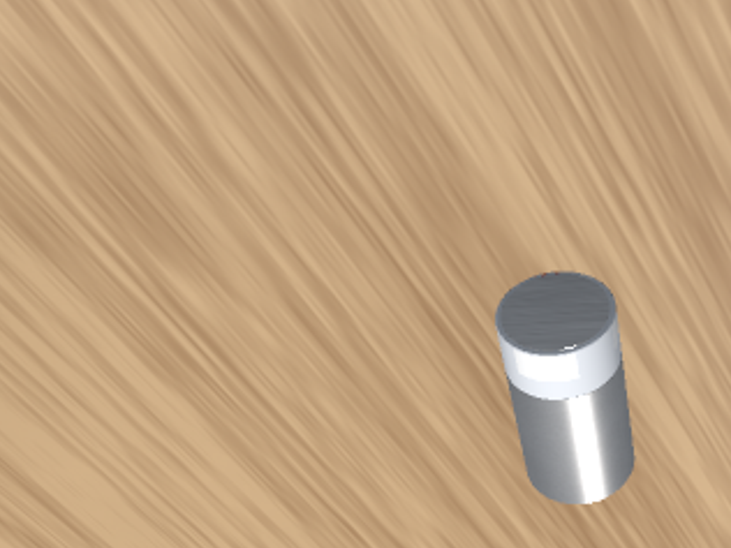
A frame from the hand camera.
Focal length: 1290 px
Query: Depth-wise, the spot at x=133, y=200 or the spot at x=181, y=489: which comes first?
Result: The spot at x=133, y=200.
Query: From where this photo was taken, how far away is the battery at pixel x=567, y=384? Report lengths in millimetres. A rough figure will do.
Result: About 268 mm.
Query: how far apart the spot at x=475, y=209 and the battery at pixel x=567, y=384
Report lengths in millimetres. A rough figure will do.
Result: About 42 mm.
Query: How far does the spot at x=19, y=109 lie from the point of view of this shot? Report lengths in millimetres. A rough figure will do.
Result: About 275 mm.
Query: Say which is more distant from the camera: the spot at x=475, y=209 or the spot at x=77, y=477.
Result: The spot at x=77, y=477.
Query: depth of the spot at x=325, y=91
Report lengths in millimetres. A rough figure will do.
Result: About 259 mm.
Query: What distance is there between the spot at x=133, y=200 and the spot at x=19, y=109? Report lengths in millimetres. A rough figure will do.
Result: About 29 mm.
